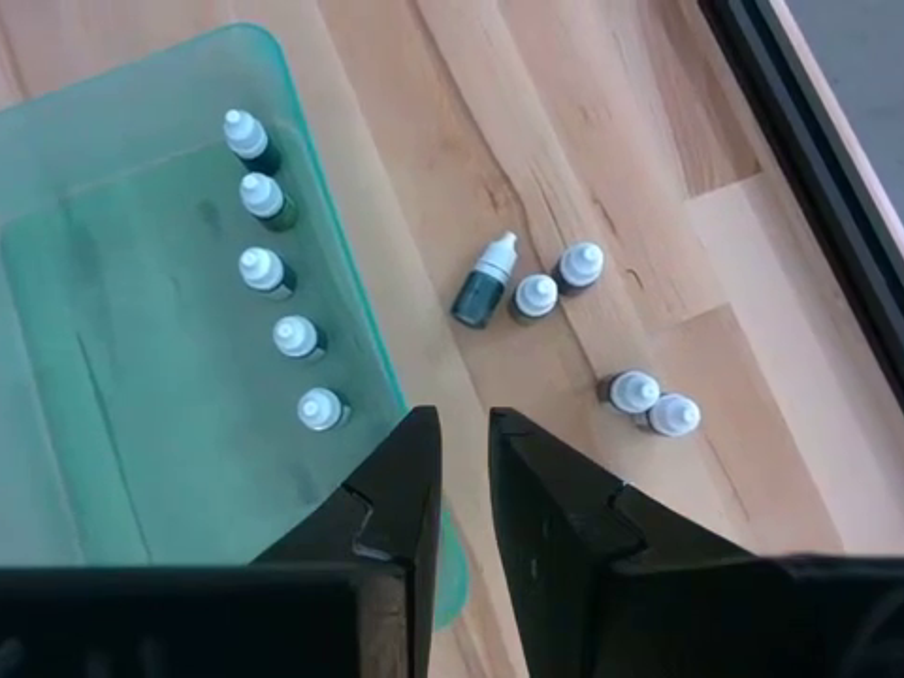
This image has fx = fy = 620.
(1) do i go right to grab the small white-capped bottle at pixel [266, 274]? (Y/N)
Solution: N
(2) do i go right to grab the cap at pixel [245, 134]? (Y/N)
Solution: N
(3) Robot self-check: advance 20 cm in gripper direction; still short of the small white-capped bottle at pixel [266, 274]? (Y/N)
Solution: N
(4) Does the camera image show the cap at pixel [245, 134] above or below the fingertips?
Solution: above
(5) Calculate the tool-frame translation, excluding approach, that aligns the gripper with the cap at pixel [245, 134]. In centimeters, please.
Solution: left by 8.8 cm and up by 4.3 cm
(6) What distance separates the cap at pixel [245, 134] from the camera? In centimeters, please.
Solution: 27.8 cm
